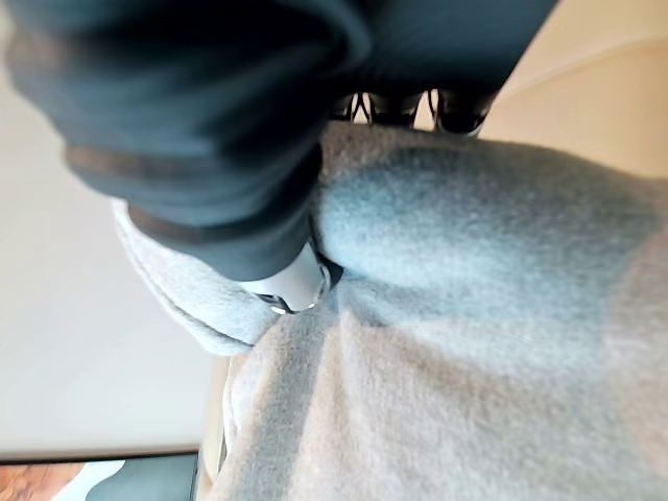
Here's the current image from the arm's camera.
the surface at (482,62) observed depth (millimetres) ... 64
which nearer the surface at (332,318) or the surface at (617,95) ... surface at (332,318)
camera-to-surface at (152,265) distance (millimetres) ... 102
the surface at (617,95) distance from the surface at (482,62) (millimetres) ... 459
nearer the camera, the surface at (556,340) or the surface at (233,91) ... surface at (233,91)
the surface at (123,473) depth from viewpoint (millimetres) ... 1022
